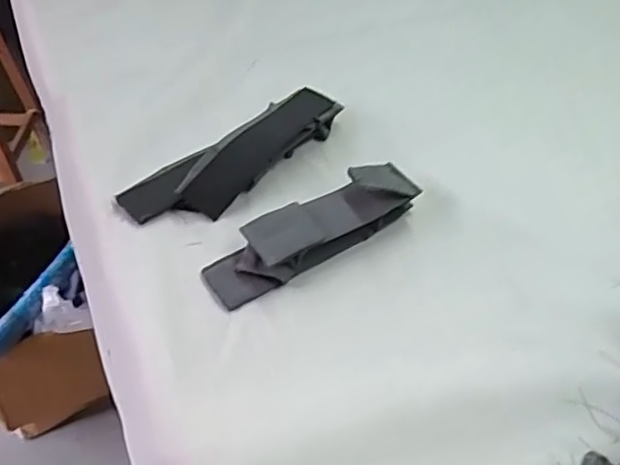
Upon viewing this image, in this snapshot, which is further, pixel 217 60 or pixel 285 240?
pixel 217 60

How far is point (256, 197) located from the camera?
20.94 inches

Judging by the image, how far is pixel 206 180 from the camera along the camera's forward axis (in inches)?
20.21

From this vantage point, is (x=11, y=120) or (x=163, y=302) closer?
(x=163, y=302)

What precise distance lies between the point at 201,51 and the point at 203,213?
285 millimetres

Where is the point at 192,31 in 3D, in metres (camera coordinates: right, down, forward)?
(-0.146, -0.251, 0.748)

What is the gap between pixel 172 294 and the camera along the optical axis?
453 millimetres

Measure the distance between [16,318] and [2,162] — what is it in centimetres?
68.9

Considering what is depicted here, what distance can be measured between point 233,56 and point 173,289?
349 mm

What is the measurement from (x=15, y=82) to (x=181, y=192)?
1306 mm

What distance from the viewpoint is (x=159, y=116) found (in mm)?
621

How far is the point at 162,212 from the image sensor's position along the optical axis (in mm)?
507

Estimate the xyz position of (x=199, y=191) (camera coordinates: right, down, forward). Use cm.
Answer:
(-9.4, -3.5, 51.1)

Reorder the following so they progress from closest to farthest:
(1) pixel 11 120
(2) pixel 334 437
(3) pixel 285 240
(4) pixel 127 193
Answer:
1. (2) pixel 334 437
2. (3) pixel 285 240
3. (4) pixel 127 193
4. (1) pixel 11 120

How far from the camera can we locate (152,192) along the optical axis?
51.5 centimetres

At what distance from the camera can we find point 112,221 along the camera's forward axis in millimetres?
505

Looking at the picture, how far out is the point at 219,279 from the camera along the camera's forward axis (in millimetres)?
460

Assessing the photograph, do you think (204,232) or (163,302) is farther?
(204,232)

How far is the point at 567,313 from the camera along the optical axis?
1.480 feet

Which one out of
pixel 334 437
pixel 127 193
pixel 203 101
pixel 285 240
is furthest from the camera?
pixel 203 101

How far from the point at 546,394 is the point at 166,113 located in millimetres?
445

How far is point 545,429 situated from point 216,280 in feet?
0.829

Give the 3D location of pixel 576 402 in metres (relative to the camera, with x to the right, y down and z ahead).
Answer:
(0.179, 0.114, 0.402)
